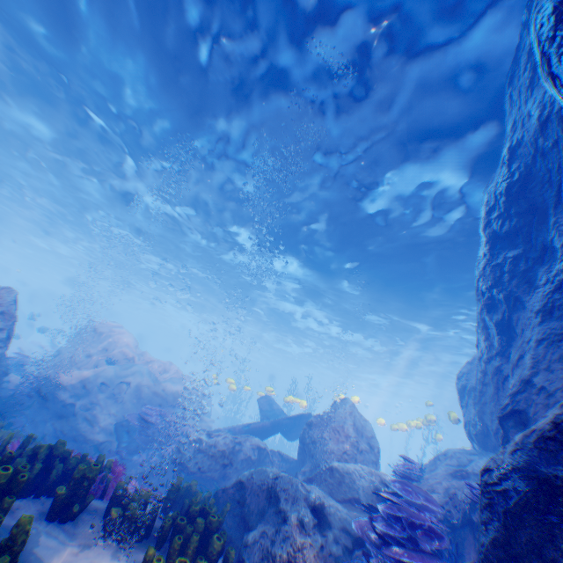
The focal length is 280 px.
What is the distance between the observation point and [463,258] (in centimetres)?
1319

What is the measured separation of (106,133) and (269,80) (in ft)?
30.2

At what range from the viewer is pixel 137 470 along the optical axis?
10.5 meters

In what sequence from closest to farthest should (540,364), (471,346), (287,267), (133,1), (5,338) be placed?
(540,364) < (133,1) < (5,338) < (287,267) < (471,346)

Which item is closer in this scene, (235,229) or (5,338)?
(5,338)

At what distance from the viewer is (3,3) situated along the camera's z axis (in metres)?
9.35

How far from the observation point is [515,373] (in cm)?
613

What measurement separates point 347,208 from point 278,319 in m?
21.3

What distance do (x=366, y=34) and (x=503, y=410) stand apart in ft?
30.3

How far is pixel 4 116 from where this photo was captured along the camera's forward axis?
1480 cm

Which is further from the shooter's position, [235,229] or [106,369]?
[235,229]

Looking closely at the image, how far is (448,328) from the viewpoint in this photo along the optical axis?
20.3m

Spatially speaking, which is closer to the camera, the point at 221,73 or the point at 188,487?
the point at 188,487

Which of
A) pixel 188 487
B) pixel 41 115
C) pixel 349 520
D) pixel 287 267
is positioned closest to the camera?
pixel 349 520

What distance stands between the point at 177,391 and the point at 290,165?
12.7 metres

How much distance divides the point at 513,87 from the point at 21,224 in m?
42.6

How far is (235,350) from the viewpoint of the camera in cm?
6819

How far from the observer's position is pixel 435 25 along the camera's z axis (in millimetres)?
6508

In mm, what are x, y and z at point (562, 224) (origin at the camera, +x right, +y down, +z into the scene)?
(5456, -1102, 5465)

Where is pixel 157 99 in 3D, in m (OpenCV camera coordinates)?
(-4.73, -6.96, 10.78)

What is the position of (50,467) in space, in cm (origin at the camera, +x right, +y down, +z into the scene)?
(-375, 302, 457)

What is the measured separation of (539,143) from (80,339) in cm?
2379

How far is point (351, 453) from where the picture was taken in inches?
372
